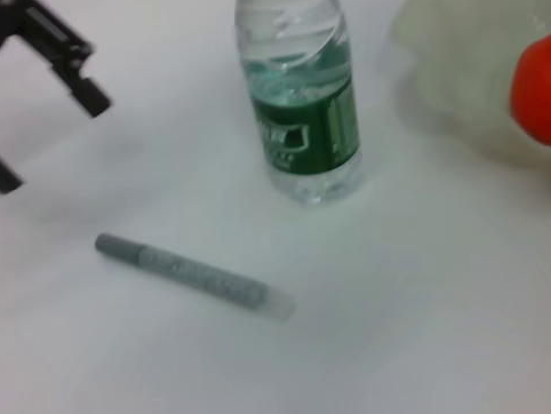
Looking through the camera, point (506, 40) is about 498 mm away.
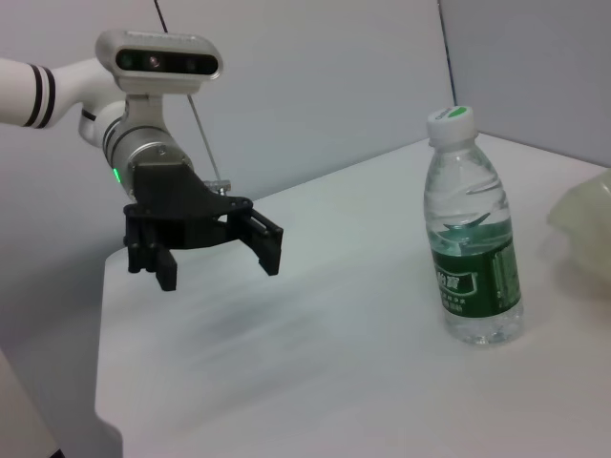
Looking through the camera, point (296, 346) is about 506 mm away.
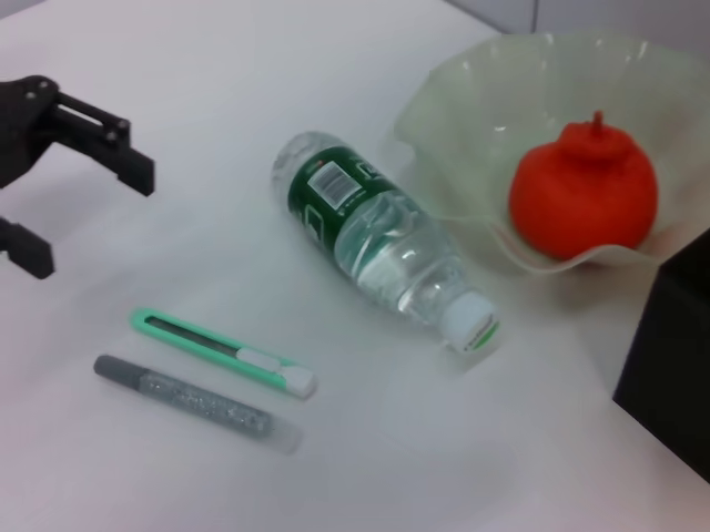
Looking through the camera, point (528, 251) is about 425 mm away.
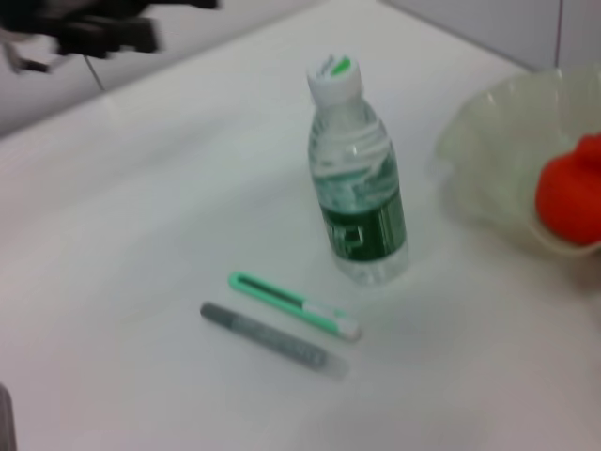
Looking through the camera, point (471, 35) is about 671 mm away.
